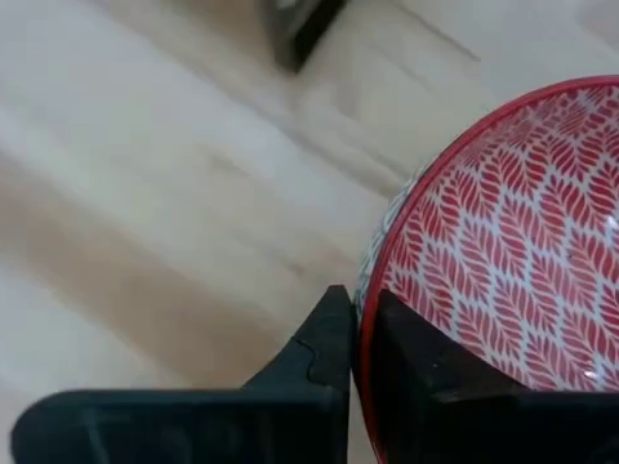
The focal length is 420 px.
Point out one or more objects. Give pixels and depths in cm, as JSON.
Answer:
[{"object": "red-pink patterned bowl", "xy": [548, 245], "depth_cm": 12.3}]

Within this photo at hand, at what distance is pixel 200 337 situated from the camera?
0.592 feet

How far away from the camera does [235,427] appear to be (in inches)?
1.43

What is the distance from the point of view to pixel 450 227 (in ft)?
0.383

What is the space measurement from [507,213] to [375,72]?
0.297 feet

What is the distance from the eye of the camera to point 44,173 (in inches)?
7.13

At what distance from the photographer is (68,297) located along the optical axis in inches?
7.12

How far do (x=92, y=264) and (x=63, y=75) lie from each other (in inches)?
3.22

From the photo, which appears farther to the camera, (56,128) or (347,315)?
(56,128)

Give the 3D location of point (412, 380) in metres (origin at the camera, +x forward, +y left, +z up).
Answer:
(0.065, -0.016, -0.023)

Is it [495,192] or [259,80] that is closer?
[495,192]

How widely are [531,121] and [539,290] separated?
49 mm

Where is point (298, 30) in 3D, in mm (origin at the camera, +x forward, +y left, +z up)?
(176, 4, 84)

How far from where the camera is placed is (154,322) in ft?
0.592

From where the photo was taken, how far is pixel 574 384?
0.405 feet

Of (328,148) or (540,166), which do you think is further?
(328,148)

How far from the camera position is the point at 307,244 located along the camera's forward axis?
18.0 cm

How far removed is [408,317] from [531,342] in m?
0.060
